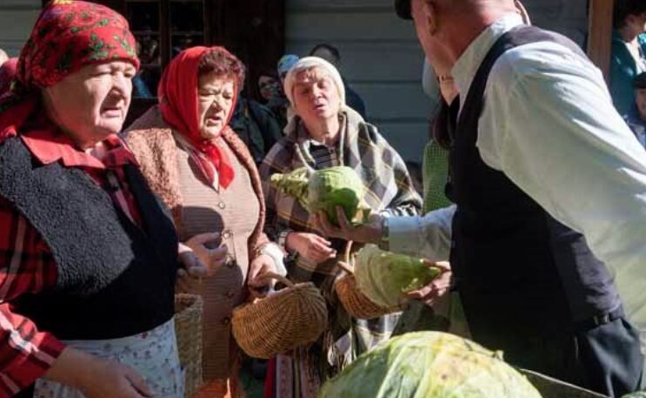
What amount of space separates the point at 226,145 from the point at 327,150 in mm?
556

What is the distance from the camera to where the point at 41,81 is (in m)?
2.15

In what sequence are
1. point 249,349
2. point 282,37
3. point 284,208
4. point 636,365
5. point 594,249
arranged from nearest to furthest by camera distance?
point 594,249 < point 636,365 < point 249,349 < point 284,208 < point 282,37

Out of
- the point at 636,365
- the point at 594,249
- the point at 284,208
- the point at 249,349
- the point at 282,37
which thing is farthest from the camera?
the point at 282,37

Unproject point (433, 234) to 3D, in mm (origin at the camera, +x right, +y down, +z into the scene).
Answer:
(333, 108, 2719)

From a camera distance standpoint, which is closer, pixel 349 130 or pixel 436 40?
pixel 436 40

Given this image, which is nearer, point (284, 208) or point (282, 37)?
point (284, 208)

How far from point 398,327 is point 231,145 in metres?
1.73

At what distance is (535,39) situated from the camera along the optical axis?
190 cm

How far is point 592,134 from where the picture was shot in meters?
1.65

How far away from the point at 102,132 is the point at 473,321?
1.03m

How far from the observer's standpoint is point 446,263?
3071 millimetres

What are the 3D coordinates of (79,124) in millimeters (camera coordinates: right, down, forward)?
(-599, -184, 2192)

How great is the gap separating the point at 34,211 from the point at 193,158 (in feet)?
4.90

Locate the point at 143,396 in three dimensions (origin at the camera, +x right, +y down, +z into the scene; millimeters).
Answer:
(-412, 452, 2037)

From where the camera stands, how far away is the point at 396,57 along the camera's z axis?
780cm

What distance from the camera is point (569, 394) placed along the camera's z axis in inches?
58.5

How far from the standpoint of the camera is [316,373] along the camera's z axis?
12.6 feet

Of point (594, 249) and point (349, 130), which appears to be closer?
point (594, 249)

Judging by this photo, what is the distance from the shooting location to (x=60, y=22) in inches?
84.5

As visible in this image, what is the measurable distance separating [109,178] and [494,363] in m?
1.38

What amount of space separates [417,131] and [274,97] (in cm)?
144

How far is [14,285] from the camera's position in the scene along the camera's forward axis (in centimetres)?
200
